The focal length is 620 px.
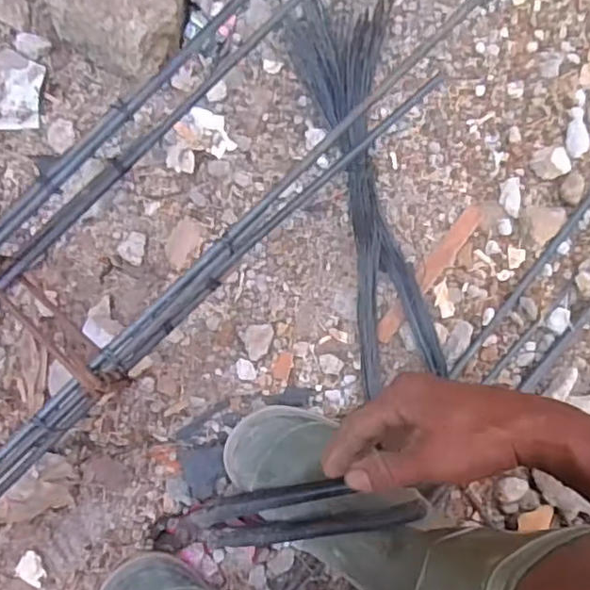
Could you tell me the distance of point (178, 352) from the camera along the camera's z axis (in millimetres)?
537

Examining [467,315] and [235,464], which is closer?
[235,464]

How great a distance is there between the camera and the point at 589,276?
1.783ft

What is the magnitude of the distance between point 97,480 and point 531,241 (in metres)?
0.435

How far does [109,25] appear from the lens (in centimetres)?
52.7

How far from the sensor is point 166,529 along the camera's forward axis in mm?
515

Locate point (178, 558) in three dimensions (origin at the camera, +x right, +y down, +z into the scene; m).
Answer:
(-0.101, 0.231, 0.516)

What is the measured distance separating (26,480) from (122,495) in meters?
0.075

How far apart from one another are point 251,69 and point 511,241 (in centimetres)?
26.7

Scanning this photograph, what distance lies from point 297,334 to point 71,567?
281mm

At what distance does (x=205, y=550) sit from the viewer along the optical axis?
20.60 inches

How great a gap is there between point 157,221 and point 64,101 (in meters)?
0.116

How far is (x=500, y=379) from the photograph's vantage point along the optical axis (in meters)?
0.552

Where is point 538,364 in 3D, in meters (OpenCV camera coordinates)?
(0.225, 0.066, 0.548)

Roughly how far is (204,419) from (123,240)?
16.7 cm

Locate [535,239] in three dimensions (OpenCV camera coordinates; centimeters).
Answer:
(21.6, -4.6, 55.1)

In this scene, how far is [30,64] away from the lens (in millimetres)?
553

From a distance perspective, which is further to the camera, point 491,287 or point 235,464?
point 491,287

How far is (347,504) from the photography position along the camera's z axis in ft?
1.520

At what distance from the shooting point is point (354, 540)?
0.446 metres
